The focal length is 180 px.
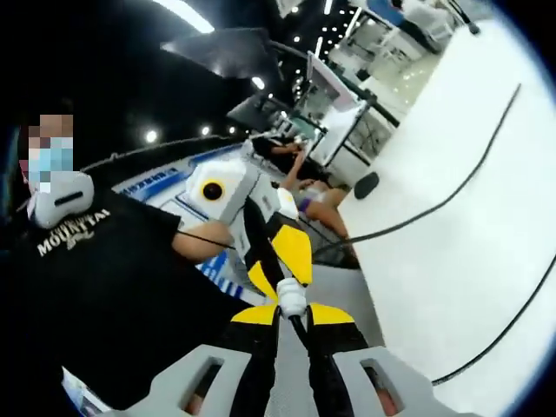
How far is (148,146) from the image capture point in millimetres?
1882

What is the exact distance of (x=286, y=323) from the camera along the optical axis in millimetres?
268

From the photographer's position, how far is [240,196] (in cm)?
19.8

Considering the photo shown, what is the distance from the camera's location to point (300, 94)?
482.2cm

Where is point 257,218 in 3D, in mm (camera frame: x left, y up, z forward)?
(33, -3, 210)

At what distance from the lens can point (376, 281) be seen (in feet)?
0.987

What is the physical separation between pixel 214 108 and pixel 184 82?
42.08 inches

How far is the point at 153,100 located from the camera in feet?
4.989

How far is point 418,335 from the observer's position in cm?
15.9

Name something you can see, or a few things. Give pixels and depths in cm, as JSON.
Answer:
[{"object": "gland", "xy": [289, 298], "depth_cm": 11.2}]

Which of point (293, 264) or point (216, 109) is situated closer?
point (293, 264)

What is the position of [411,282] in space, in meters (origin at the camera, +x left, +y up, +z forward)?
(-0.198, -0.107, 0.228)

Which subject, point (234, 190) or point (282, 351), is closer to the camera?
point (234, 190)

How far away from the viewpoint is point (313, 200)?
0.850m

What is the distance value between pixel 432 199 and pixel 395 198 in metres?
0.111

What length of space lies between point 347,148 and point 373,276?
4.776 ft

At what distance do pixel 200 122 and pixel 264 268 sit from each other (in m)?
3.500

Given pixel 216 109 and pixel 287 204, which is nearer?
pixel 287 204
